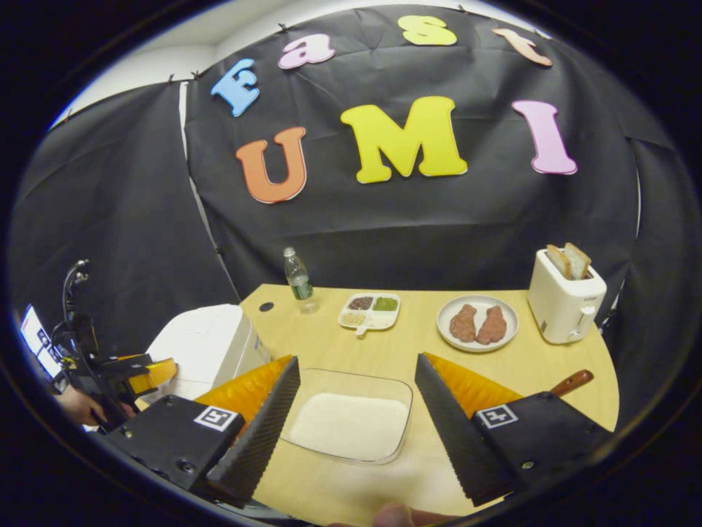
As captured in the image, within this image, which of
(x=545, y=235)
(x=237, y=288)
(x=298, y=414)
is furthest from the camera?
(x=237, y=288)

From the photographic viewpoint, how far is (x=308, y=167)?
76.8 centimetres

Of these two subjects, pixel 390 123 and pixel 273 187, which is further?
pixel 273 187

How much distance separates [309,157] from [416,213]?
1.412ft

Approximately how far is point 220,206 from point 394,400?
95.7cm

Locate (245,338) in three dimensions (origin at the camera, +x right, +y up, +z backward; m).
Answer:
(-0.194, -0.155, -0.382)

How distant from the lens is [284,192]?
2.699ft

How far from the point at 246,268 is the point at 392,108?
921 millimetres

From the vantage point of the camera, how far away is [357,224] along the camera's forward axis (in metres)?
0.80

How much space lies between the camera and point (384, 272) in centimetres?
83.3

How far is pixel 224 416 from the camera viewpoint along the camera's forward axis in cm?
6.2

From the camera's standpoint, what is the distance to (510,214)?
604mm

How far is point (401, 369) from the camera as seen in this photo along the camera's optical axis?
16.72 inches

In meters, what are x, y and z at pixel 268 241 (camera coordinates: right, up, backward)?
(-0.335, 0.103, -0.909)

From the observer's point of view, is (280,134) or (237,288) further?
(237,288)

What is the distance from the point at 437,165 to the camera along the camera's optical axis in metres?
0.64

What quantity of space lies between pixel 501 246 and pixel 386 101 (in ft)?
2.14

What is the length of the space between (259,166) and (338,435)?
0.95 m

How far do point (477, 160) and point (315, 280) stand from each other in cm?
76.8

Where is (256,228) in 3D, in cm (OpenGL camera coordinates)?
(-38.3, 16.4, -89.2)

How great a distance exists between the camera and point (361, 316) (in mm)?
606

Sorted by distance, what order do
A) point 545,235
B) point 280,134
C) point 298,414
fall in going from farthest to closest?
point 280,134 → point 545,235 → point 298,414

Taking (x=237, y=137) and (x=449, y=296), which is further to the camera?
(x=237, y=137)
